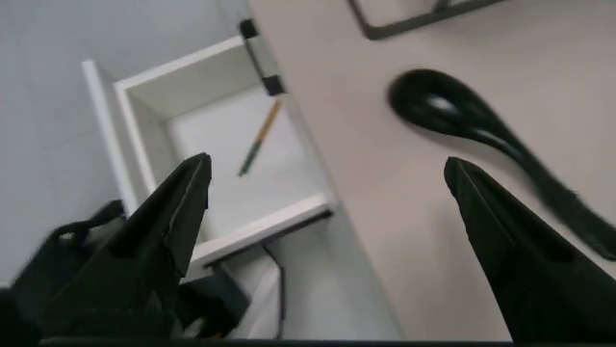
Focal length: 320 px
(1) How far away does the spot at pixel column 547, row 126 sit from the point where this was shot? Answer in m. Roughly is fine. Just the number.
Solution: 0.24
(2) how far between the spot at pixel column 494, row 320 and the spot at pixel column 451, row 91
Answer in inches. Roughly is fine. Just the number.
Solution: 6
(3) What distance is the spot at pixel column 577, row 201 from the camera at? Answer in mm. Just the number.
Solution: 203
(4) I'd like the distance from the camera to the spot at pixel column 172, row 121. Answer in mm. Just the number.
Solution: 663
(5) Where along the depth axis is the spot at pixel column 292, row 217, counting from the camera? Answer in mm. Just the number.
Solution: 495
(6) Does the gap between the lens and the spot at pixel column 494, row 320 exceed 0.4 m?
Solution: No
